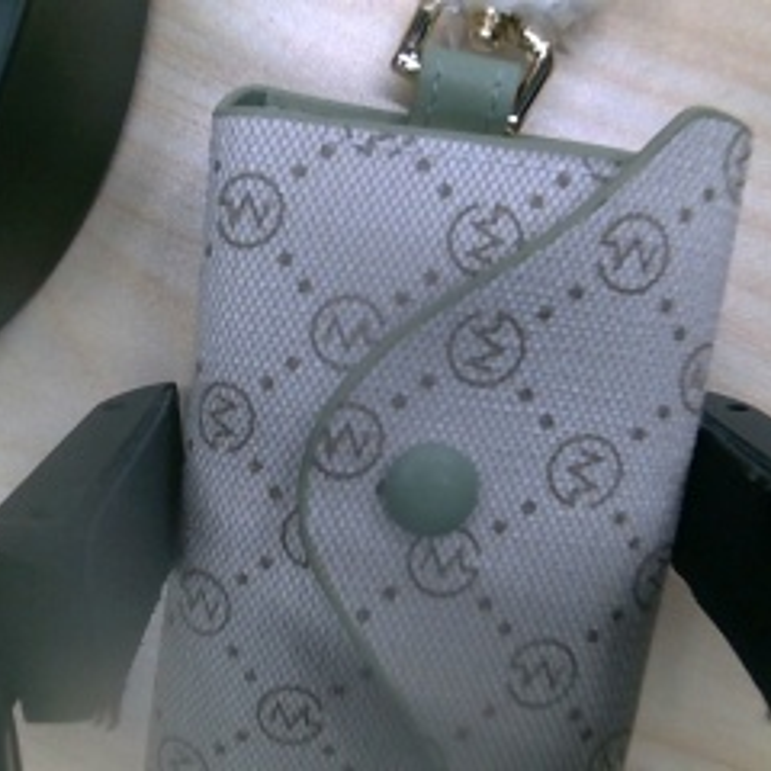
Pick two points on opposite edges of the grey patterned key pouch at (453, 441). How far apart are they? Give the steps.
Real span ≈ 5.8 cm
Endpoints: (187, 414), (686, 466)
Apparent span = √((686 - 187)² + (466 - 414)²) = 502 px
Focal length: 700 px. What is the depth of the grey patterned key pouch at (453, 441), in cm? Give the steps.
Depth = focal length · real span / apparent span = 700 · 5.8 / 502 = 8.1 cm
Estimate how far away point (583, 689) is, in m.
0.081
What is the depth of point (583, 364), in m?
0.075
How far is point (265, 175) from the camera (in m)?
0.078
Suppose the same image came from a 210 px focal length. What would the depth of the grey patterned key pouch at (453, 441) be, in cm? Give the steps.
Depth = focal length · real span / apparent span = 210 · 5.8 / 502 = 2.4 cm
